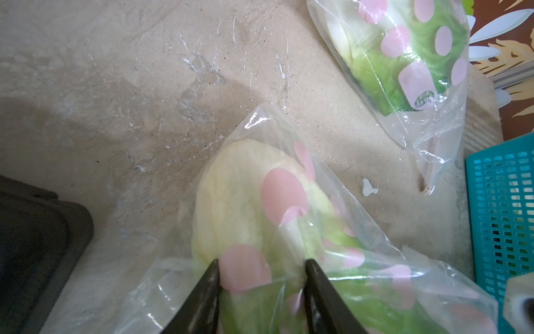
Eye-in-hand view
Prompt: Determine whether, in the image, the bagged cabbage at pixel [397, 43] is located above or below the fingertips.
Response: above

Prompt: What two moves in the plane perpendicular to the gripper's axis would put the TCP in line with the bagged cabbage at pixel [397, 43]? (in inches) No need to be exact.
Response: 5 right and 4 up

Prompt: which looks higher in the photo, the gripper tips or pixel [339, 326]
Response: the gripper tips

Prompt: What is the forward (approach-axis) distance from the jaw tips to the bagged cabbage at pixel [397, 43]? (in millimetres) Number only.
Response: 150

